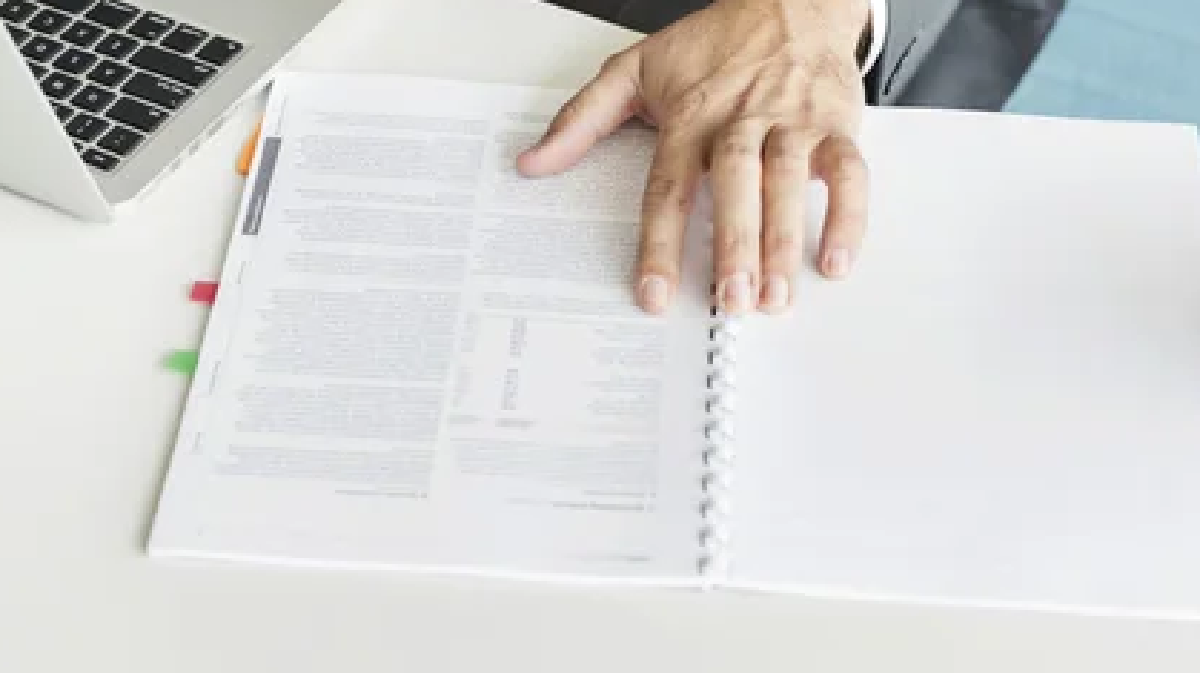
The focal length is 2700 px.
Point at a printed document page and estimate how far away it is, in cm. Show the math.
Pixel: (442, 350)
Edges: (236, 224), (694, 511)
Apparent size = sqrt((694 - 236)^2 + (511 - 224)^2) = 540 px
Real size ≈ 22.1 cm
Distance = focal length * real size / apparent size = 2700 * 22.1 / 540 = 110.5 cm
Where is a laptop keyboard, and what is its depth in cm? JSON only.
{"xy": [101, 58], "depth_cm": 122.9}
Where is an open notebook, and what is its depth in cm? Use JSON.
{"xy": [700, 419], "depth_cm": 108.6}
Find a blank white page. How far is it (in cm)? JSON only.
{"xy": [1012, 385], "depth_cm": 109.5}
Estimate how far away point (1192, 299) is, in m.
1.131
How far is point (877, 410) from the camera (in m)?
1.087
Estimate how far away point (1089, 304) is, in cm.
112.6
